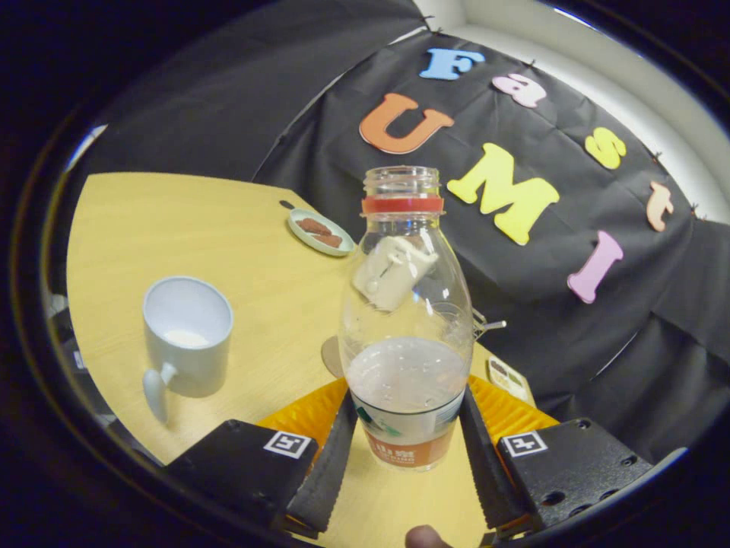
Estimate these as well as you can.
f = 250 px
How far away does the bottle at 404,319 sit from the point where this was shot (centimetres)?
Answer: The bottle at 404,319 sits about 8.8 cm away.
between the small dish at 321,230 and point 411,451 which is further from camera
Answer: the small dish at 321,230
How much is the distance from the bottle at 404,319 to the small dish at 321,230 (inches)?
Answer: I get 24.9 in.
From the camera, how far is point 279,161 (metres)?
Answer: It's about 1.007 m away.
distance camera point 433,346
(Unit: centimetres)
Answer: 8.8 cm or so.
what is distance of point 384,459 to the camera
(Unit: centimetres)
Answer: That's 11.5 cm.
